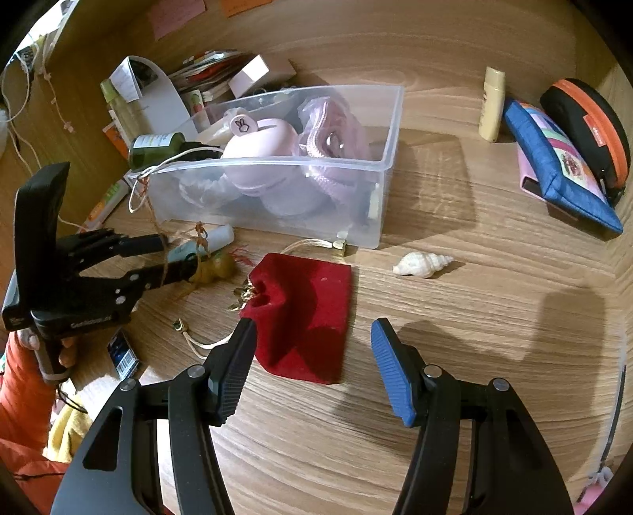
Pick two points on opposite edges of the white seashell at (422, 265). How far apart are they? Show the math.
Physical size ≈ 1.7 cm
Edges: (421, 278), (424, 251)
Size in the image = sqrt((424 - 421)^2 + (278 - 251)^2) = 27 px
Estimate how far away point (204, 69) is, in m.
0.22
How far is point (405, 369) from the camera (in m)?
0.07
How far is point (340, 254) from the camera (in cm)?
17.4
